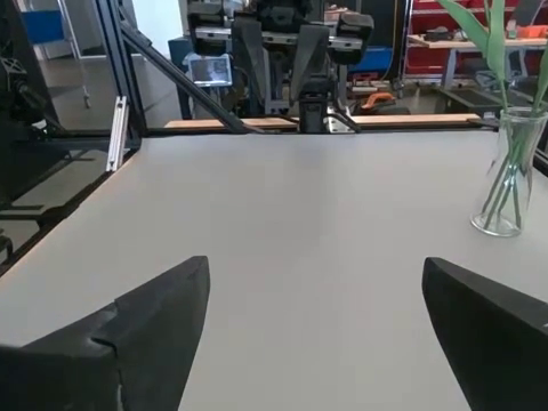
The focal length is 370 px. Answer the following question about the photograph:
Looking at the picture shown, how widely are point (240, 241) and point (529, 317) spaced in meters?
0.398

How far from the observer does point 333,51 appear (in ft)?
1.263

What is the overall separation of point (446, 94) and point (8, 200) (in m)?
2.890

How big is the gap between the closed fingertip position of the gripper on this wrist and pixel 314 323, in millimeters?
243

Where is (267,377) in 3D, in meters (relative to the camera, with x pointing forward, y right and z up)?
(0.290, -0.005, -0.136)

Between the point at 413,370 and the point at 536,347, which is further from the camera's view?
the point at 413,370

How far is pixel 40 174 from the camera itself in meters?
2.688

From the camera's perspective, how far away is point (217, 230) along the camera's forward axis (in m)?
0.480

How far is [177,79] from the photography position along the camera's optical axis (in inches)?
27.17

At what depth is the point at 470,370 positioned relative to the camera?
82mm

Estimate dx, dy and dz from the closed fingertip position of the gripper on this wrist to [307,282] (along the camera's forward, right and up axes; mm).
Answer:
(274, 21, -61)

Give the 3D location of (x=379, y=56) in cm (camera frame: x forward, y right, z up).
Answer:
(390.6, 113.2, 159.4)

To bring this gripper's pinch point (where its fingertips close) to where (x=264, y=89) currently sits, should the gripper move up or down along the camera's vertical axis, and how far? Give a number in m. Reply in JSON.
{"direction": "up", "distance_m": 0.127}

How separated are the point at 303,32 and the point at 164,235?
292 millimetres

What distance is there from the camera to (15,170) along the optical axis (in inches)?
97.08

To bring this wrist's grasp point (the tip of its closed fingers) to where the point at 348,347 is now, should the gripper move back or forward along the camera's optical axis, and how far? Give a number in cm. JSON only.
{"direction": "forward", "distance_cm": 20.1}

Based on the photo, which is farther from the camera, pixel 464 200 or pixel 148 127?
pixel 148 127

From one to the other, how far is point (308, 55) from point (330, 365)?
0.917 ft

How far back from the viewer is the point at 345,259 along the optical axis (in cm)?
41.1

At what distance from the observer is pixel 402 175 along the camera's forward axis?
0.585 meters

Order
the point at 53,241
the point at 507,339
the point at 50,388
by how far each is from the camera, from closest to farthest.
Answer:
the point at 50,388 → the point at 507,339 → the point at 53,241

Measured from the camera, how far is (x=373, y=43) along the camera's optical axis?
4.140m

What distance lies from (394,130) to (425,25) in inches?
144.50

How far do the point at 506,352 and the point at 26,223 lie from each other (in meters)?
2.540

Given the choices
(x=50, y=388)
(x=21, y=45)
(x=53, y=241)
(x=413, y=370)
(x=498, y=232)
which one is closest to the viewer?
(x=50, y=388)

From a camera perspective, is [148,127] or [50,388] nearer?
[50,388]

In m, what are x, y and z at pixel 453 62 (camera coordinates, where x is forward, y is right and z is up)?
(2.896, 1.441, 1.147)
